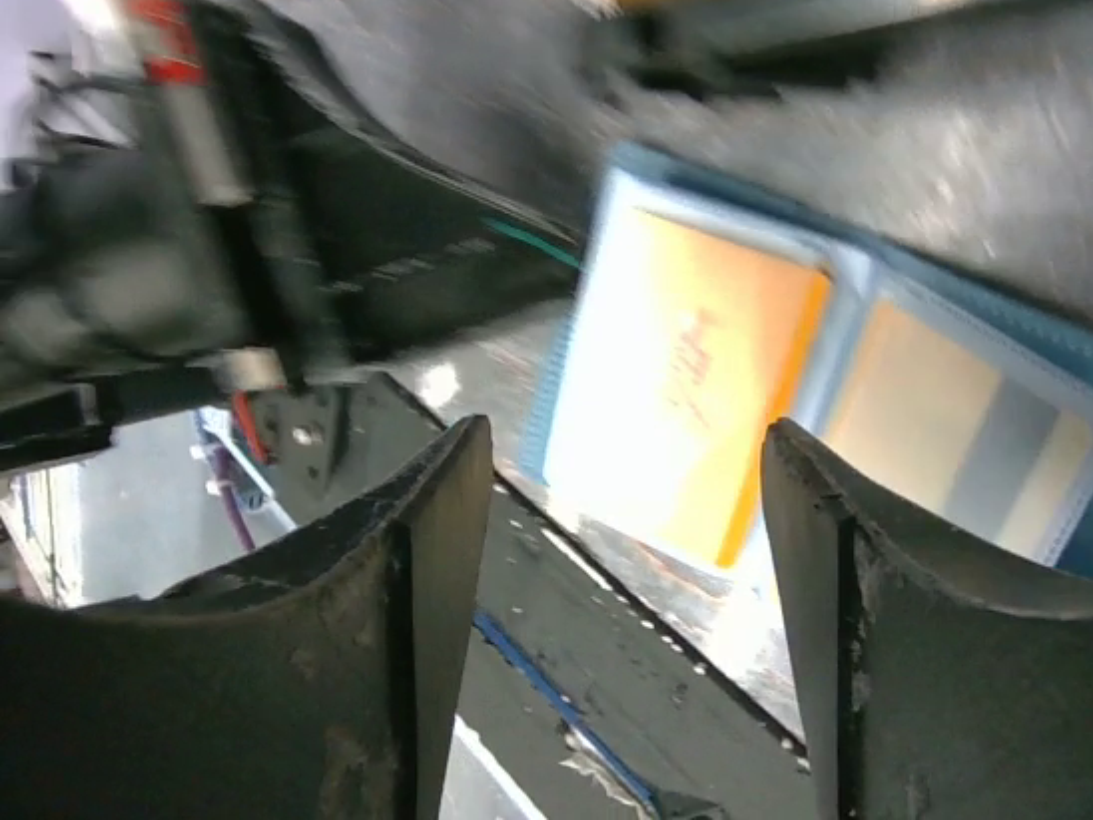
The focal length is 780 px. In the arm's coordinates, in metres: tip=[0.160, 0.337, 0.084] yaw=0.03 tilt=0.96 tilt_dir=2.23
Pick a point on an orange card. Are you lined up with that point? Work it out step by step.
Orange card: at (689, 372)
Going straight down, the gripper lands at: (777, 384)
Gap right in the picture ≈ -0.023 m
Gap up in the picture ≈ 0.002 m
Picture right, in the arm's axes = (cos(yaw), sin(yaw)) = (cos(0.03), sin(0.03)) = (1.000, 0.030)
Picture up, in the arm's axes = (-sin(yaw), cos(yaw)) = (-0.030, 1.000)
Move = gap right * picture right + gap up * picture up = -0.023 * (1.000, 0.030) + 0.002 * (-0.030, 1.000) = (-0.023, 0.001) m
New position = tip + move = (0.160, 0.337) + (-0.023, 0.001) = (0.137, 0.338) m
Distance to move = sqrt((-0.023)^2 + 0.001^2) = 0.023 m
Lined up (within 0.02 m)? 0.023 >= 0.02, so no
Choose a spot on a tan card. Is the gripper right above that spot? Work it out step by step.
Tan card: at (958, 421)
Going straight down, the gripper lands at: (777, 384)
Gap right in the picture ≈ 0.041 m
Gap up in the picture ≈ -0.004 m
Picture right, in the arm's axes = (cos(yaw), sin(yaw)) = (cos(0.03), sin(0.03)) = (1.000, 0.030)
Picture up, in the arm's axes = (-sin(yaw), cos(yaw)) = (-0.030, 1.000)
Move = gap right * picture right + gap up * picture up = 0.041 * (1.000, 0.030) + (-0.004) * (-0.030, 1.000) = (0.041, -0.003) m
New position = tip + move = (0.160, 0.337) + (0.041, -0.003) = (0.201, 0.334) m
Distance to move = sqrt(0.041^2 + (-0.003)^2) = 0.041 m
Lined up (within 0.02 m)? 0.041 >= 0.02, so no
